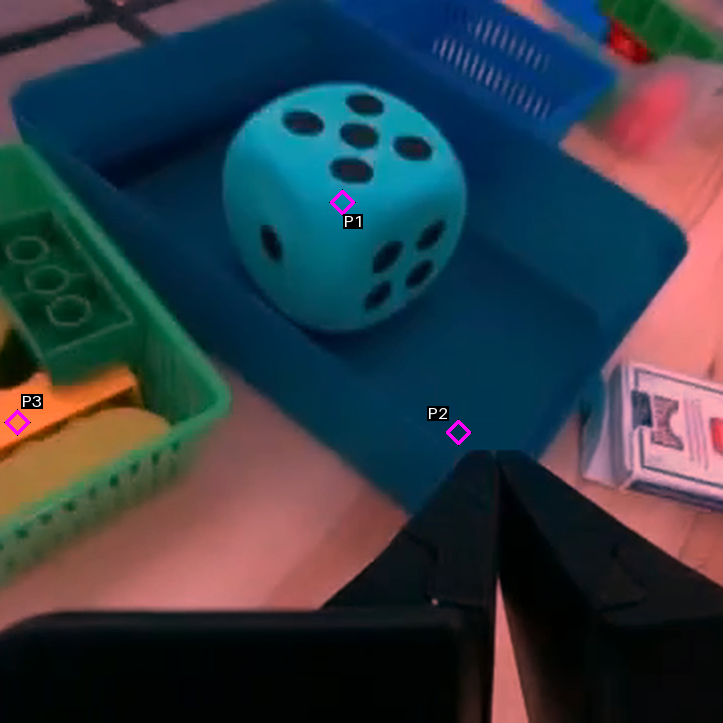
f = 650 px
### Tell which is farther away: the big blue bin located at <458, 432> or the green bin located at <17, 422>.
the big blue bin

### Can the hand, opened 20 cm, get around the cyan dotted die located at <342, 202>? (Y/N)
Y

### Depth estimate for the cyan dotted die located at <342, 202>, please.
24.4 cm

